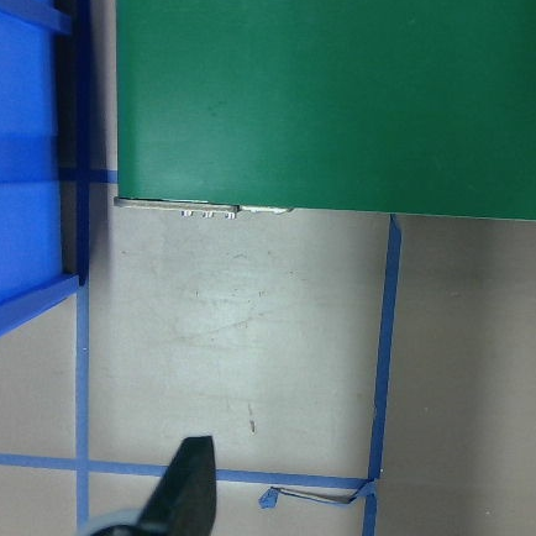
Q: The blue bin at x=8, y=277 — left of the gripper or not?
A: yes
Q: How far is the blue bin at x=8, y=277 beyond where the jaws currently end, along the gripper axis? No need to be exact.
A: That'd be 8 inches.
